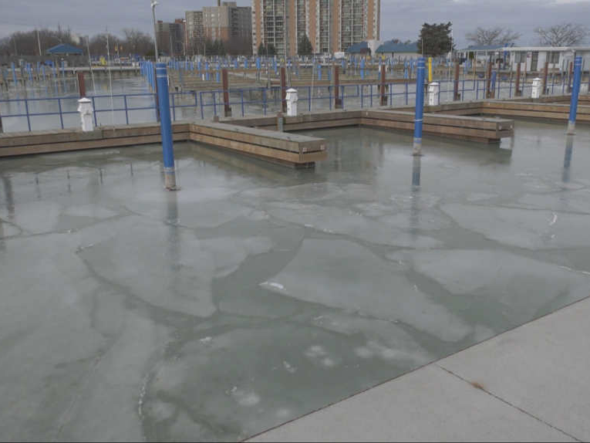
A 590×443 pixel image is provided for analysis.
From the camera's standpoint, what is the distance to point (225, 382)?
12.2ft

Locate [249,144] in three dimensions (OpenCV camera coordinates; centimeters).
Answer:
(-101, -170, 1257)

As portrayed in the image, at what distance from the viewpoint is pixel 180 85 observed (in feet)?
134

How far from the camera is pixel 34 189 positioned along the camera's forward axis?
989 centimetres

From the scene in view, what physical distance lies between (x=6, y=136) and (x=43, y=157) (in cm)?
97

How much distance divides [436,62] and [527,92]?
123 ft

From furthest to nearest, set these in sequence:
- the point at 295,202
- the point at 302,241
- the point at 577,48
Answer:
1. the point at 577,48
2. the point at 295,202
3. the point at 302,241

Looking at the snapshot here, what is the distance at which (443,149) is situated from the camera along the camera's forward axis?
540 inches

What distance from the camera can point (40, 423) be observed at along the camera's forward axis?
132 inches

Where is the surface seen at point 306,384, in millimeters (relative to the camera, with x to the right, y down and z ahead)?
(76, 1059, 3673)

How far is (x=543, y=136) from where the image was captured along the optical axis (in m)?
15.9

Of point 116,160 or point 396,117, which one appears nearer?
point 116,160

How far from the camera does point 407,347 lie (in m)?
4.13

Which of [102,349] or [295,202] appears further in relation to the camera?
[295,202]

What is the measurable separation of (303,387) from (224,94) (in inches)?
606

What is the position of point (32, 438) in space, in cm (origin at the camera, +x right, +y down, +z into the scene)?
(-147, 122, 322)

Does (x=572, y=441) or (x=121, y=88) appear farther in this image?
(x=121, y=88)

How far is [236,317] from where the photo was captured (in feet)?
15.4

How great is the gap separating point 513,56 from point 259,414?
223 ft

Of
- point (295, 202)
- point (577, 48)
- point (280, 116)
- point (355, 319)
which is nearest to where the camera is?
point (355, 319)

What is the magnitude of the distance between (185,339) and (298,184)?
584cm

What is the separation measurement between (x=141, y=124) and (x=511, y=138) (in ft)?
33.5

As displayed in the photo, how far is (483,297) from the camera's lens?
16.3 ft
